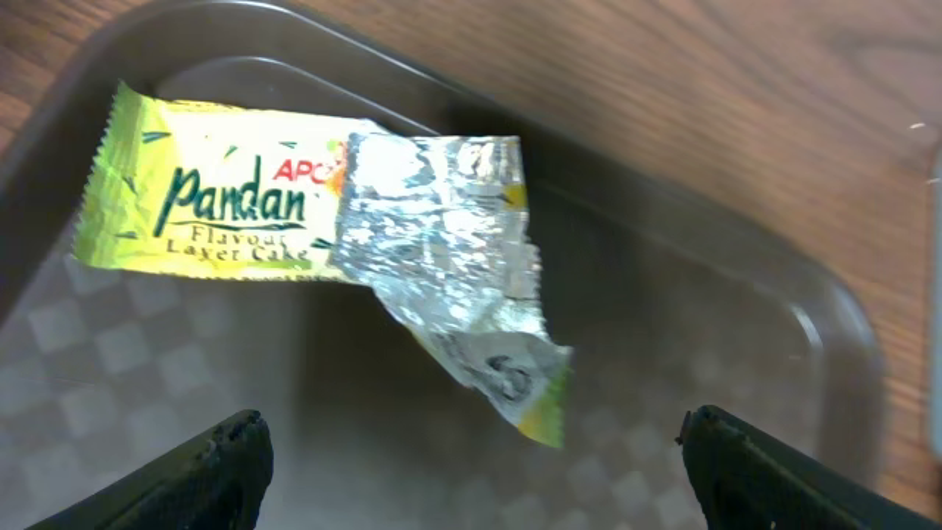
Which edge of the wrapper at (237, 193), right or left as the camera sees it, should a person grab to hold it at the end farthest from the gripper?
left
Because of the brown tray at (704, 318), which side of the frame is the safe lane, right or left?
left
